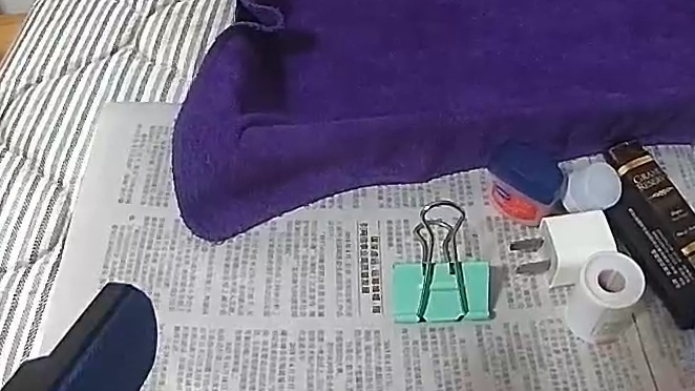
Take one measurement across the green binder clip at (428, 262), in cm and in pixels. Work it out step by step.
Physical span: about 3.7 cm
Edge pixels: (395, 264), (481, 259)
Apparent span = sqrt((481 - 395)^2 + (264 - 259)^2) = 86 px
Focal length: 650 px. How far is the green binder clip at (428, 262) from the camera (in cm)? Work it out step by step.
Depth = focal length * physical span / apparent span = 650 * 3.7 / 86 = 28.0 cm
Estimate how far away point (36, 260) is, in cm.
27.5
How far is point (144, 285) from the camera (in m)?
0.268
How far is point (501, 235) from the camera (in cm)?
30.5
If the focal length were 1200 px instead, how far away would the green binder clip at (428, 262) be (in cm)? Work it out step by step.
Depth = focal length * physical span / apparent span = 1200 * 3.7 / 86 = 51.6 cm
